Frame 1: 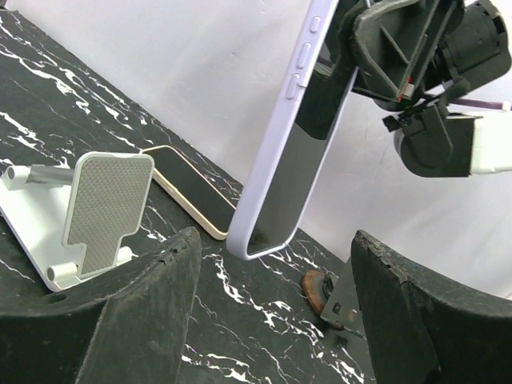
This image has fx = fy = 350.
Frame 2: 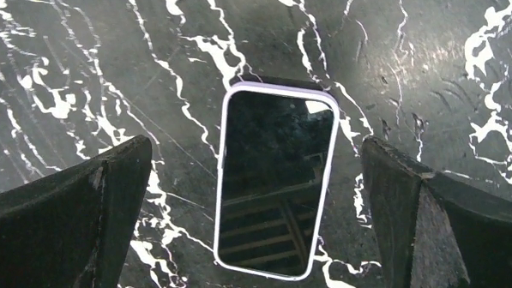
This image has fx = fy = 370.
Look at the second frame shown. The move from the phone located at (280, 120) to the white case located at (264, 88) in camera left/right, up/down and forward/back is 0.010 m left, 0.021 m up and 0.005 m back.
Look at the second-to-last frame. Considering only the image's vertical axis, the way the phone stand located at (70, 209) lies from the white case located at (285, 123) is down.
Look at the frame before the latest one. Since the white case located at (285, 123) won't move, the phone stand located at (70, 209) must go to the right in the image to meet it.
